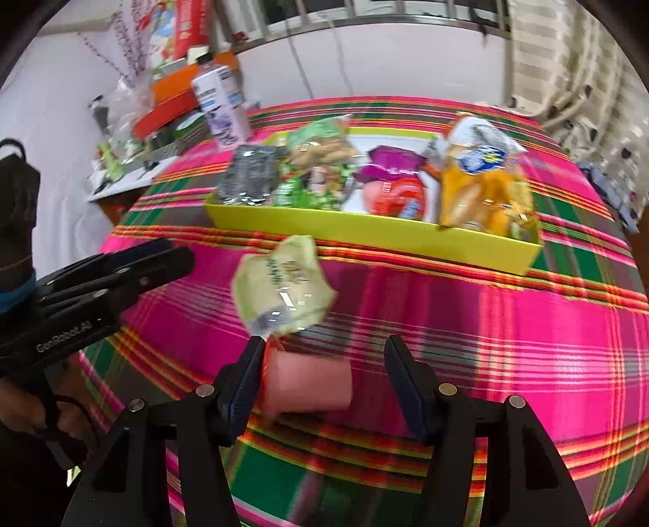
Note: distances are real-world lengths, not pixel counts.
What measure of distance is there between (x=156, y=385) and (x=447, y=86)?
0.843 m

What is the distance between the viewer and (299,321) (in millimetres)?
144

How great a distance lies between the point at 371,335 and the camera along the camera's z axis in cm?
14.4

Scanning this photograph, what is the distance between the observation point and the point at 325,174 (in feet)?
0.625

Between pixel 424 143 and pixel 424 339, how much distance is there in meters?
0.206

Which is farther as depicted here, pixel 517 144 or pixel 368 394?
pixel 517 144

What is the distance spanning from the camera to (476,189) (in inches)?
4.71

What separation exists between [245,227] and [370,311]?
0.136m

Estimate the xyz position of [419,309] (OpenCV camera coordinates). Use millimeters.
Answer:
(59, 21, 146)

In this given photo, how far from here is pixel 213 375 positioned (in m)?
0.145

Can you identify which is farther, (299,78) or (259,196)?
(299,78)

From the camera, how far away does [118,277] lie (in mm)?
95

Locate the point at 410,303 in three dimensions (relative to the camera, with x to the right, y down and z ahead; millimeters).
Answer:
(54, 17, 150)

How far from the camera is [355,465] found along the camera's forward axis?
3.96 inches

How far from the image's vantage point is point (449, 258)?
15.8cm

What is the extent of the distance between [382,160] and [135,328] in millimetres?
270

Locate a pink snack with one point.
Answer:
(310, 385)
